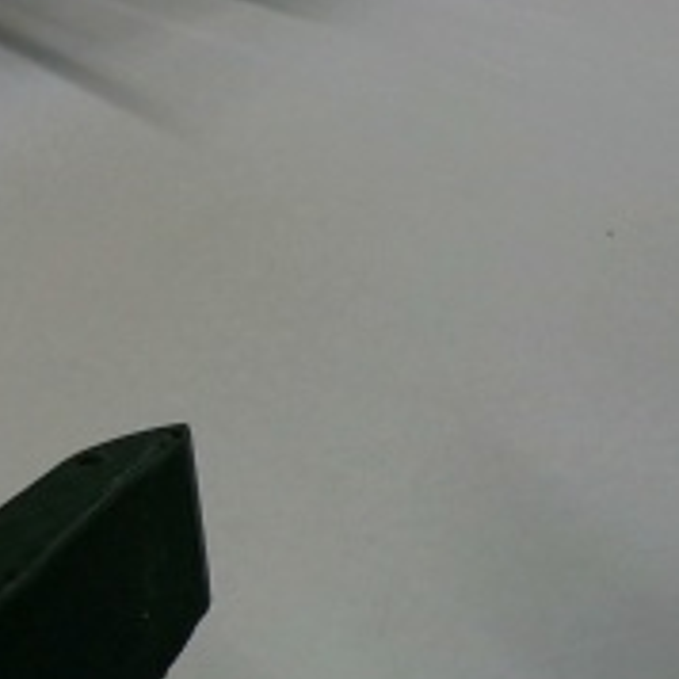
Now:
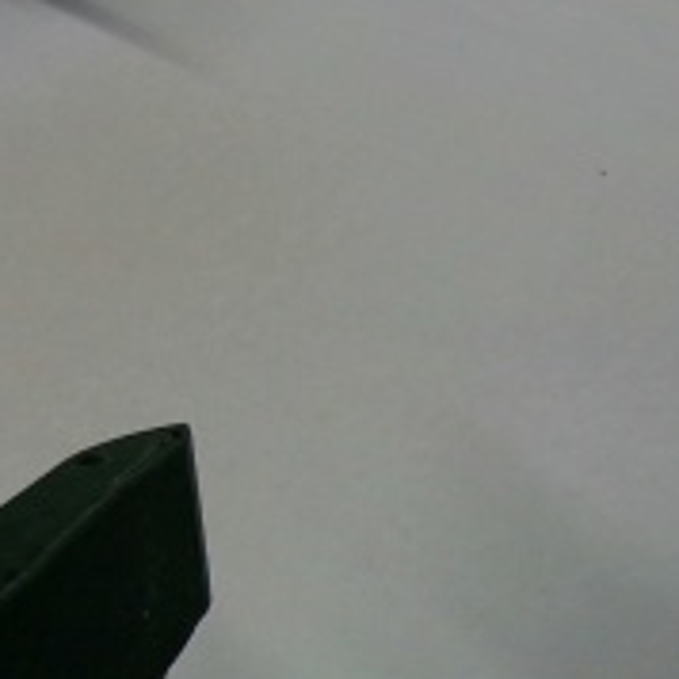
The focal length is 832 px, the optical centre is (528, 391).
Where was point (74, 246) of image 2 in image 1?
[72, 299]
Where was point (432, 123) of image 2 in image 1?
[425, 168]
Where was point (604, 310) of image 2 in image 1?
[604, 349]
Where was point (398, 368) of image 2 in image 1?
[402, 412]
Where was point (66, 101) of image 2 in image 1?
[59, 155]
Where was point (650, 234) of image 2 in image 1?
[645, 271]
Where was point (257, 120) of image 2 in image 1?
[250, 169]
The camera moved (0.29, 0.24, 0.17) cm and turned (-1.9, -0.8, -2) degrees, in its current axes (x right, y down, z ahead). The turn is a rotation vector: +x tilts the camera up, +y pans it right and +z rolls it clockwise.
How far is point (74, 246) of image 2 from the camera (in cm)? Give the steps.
In image 1: (72, 299)
Lens distortion: small
Corrected for the turn = (72, 299) rotated by (1.9, 0.8, 2) degrees = (89, 256)
Parallax in x = 89 - 74 = 15 px
Pixels from centre = 89 - 528 = -439 px
Depth = (focal length * move right - pixels from centre * move ahead) / parallax = (832 * 0.29 - (-439) * 0.17) / 15 = (241.28 - (-74.63)) / 15 = 315.91 / 15 = 21.1 cm
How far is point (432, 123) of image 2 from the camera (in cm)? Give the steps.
In image 1: (425, 168)
Lens distortion: small
Corrected for the turn = (425, 168) rotated by (1.9, 0.8, 2) degrees = (444, 135)
Parallax in x = 444 - 432 = 12 px
Pixels from centre = 444 - 528 = -84 px
Depth = (focal length * move right - pixels from centre * move ahead) / parallax = (832 * 0.29 - (-84) * 0.17) / 12 = (241.28 - (-14.28)) / 12 = 255.56 / 12 = 21.3 cm
